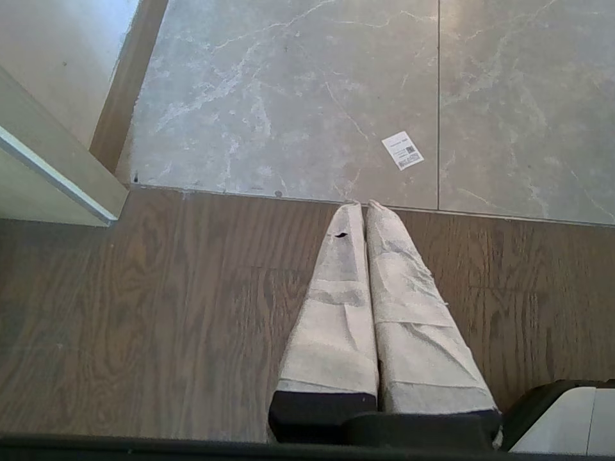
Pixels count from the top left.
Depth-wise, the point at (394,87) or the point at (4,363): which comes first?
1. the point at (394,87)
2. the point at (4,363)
2
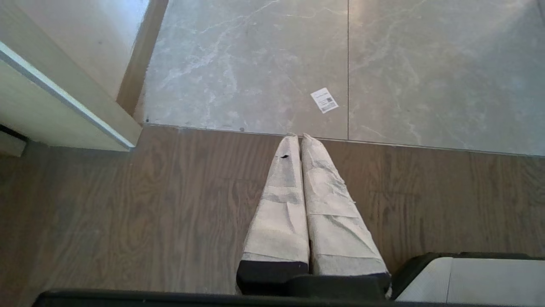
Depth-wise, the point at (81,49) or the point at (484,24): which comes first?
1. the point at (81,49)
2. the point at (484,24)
1
